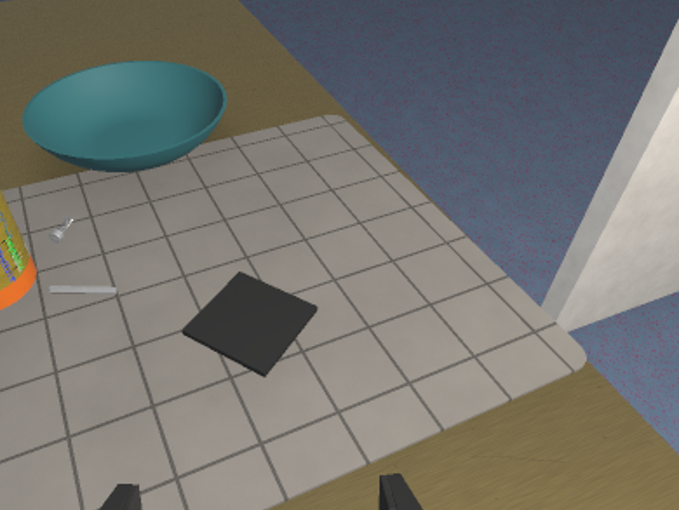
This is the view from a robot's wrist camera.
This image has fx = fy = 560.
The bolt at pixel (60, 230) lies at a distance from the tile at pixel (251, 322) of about 17.0cm.
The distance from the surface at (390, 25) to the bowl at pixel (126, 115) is 242.2cm.
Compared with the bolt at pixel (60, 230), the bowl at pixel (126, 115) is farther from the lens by 13.0cm.
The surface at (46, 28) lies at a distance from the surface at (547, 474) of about 73.7cm.
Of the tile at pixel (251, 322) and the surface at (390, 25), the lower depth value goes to the tile at pixel (251, 322).
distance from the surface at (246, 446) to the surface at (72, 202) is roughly 26.1cm
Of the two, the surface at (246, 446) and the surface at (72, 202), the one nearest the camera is the surface at (246, 446).
